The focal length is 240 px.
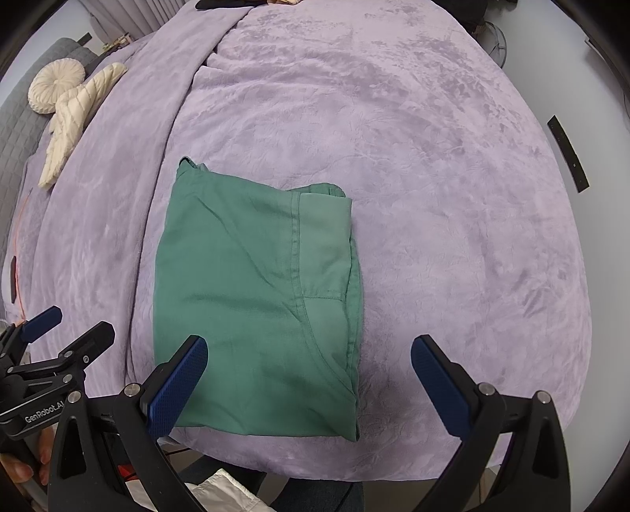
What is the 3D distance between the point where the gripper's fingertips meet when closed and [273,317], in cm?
11.3

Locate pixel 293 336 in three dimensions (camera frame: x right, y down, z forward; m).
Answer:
(-0.014, 0.065, 0.228)

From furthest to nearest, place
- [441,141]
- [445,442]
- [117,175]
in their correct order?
[117,175], [441,141], [445,442]

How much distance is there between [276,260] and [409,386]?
0.667ft

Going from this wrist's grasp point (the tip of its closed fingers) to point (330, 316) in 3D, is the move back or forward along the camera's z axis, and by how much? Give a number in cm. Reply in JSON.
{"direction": "forward", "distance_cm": 10.3}

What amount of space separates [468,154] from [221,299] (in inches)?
15.26

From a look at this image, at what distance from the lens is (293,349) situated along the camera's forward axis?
0.23 meters

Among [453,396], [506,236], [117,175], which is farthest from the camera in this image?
[117,175]

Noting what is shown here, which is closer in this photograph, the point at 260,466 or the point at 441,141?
the point at 260,466

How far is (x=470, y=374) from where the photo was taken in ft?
0.72

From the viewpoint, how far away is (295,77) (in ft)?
1.07

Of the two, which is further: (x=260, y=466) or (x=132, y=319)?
(x=132, y=319)

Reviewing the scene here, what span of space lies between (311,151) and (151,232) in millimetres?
266

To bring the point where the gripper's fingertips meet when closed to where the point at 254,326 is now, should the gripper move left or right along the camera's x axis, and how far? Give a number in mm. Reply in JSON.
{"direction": "left", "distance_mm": 55}

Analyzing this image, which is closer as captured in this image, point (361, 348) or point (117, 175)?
point (361, 348)

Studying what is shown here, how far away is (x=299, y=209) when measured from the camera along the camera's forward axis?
25.2 centimetres

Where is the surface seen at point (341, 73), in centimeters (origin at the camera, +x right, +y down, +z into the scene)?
(5.8, -34.0, 31.7)

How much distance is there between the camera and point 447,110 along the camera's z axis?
290mm

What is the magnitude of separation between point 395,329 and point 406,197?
162 mm

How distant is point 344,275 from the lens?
9.85 inches

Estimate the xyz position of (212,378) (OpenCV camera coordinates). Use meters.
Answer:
(-0.100, 0.114, 0.221)

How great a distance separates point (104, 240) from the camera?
310mm

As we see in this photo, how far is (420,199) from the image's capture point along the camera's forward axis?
0.907 feet

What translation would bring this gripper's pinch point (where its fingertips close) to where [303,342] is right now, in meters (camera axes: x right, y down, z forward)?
(-0.006, 0.034, 0.096)

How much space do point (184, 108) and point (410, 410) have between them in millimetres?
621

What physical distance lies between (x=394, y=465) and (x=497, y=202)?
37.4cm

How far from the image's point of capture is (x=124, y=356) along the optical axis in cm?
27.3
